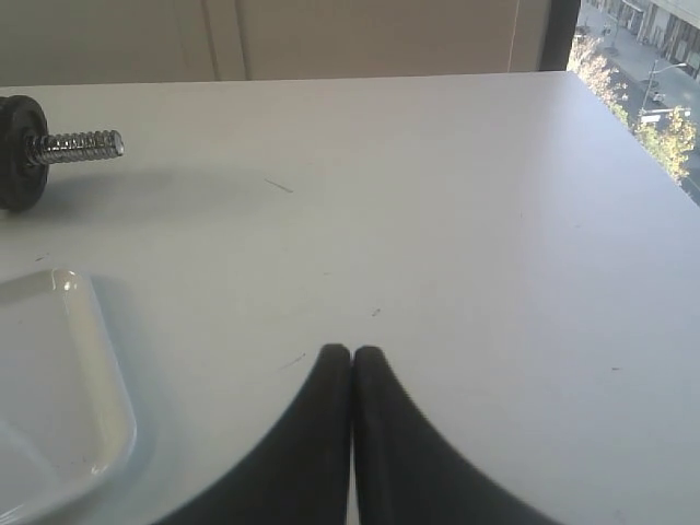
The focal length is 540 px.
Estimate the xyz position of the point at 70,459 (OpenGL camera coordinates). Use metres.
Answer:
(-0.133, -0.103, -0.259)

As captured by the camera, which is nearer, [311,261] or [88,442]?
[88,442]

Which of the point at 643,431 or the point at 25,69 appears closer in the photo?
the point at 643,431

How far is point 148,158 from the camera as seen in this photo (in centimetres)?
52.4

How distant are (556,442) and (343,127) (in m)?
0.387

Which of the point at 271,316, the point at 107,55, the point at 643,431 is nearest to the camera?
the point at 643,431

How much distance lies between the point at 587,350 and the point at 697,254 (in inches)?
5.24

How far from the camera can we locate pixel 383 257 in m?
0.381

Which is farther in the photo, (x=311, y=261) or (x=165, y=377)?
(x=311, y=261)

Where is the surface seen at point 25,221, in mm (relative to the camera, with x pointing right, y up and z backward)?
(-262, 17, -441)

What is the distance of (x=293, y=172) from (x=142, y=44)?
41.7 centimetres

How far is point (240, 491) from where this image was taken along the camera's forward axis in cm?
6.8

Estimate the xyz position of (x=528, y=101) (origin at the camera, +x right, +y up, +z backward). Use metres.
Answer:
(0.198, 0.156, -0.597)

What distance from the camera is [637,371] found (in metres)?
0.292

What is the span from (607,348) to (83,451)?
280 mm

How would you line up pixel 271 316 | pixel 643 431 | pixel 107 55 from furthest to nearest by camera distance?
pixel 107 55, pixel 271 316, pixel 643 431

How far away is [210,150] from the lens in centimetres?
53.1

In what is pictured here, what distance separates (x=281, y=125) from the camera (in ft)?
1.879

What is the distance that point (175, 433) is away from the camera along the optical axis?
271 mm

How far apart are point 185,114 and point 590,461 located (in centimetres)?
52.4

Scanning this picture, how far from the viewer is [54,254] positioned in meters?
0.399

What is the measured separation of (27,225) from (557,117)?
1.643 ft

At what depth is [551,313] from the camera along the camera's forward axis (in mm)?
329
